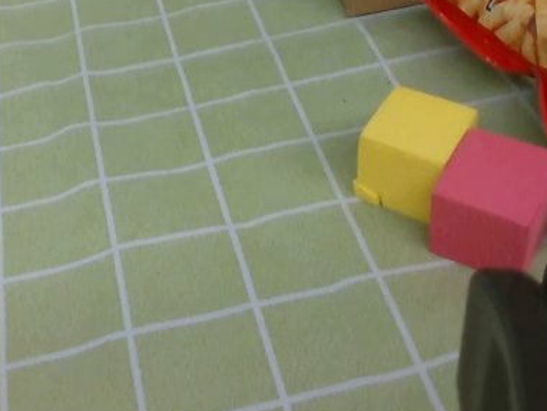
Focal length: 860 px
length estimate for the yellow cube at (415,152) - 0.05 metres
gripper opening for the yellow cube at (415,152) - 0.03 metres
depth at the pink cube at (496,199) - 0.31 metres
